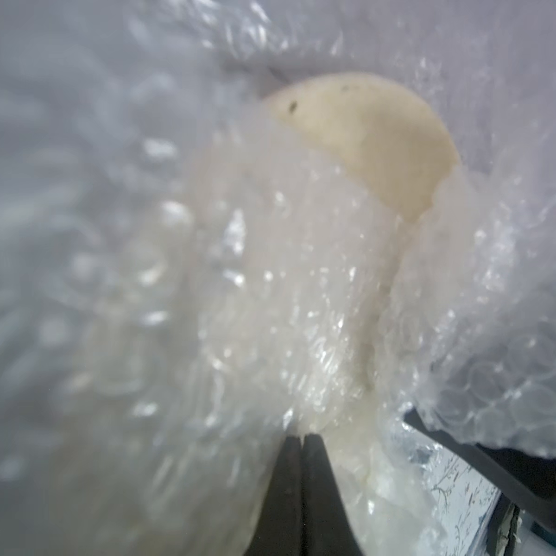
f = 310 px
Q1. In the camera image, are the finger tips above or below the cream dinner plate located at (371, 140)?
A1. below

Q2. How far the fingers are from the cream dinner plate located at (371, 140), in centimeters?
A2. 8.6 cm

